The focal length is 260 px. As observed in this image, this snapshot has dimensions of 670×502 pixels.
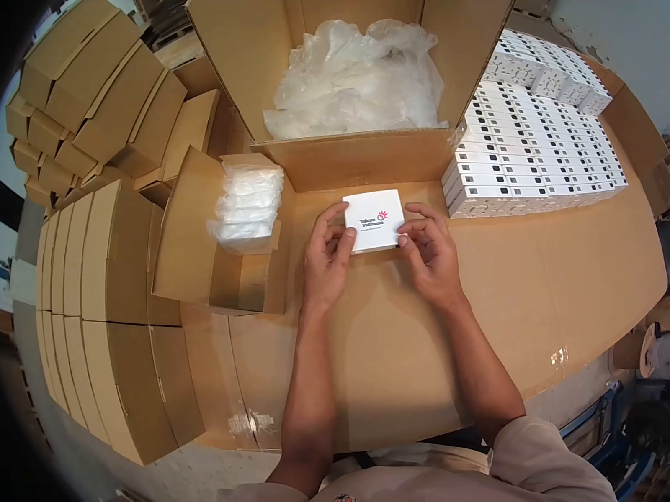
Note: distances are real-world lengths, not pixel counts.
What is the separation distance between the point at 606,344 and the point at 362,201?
68.5 centimetres

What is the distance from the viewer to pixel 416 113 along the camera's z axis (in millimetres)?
401

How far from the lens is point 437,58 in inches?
12.41

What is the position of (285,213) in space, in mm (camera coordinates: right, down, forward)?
(-88, -64, 442)

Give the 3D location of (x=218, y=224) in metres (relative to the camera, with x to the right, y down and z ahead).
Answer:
(-0.166, -0.034, 0.338)

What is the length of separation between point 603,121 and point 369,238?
0.947m

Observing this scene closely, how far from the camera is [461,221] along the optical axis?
0.420 meters

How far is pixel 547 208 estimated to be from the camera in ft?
1.276

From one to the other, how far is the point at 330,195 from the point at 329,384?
0.315 meters

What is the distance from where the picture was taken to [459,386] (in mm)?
324

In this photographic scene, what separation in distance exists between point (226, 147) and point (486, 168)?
51.7cm

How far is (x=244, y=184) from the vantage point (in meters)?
0.356

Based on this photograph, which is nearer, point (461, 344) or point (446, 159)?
point (461, 344)

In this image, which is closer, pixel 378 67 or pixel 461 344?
pixel 461 344

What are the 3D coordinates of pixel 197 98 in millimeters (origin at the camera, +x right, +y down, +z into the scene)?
(-313, -314, 426)

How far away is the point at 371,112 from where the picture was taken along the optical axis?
38.9 cm

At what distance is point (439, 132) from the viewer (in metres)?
0.302

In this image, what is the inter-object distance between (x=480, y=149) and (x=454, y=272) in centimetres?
21.9

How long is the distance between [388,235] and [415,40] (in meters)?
0.373

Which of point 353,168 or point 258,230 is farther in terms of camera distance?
point 353,168

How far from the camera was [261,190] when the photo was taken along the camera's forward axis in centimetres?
35.6
